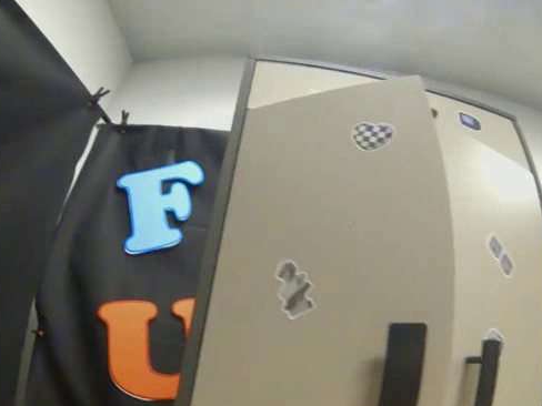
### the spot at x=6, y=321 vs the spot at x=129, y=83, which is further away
I think the spot at x=129, y=83.

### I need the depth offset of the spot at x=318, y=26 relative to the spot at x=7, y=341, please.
Roughly 1.66 meters farther from the camera.

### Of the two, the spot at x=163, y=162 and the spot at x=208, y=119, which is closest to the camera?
It looks like the spot at x=163, y=162 is nearer.

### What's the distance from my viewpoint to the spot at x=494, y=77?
I'd estimate 2.35 meters.

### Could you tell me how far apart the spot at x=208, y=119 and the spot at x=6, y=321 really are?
That's roughly 1.95 meters.

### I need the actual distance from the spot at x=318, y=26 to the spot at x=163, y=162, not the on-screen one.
About 1.88 meters, straight-line.

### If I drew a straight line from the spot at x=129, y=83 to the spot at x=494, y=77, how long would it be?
Best guess: 2.91 meters.

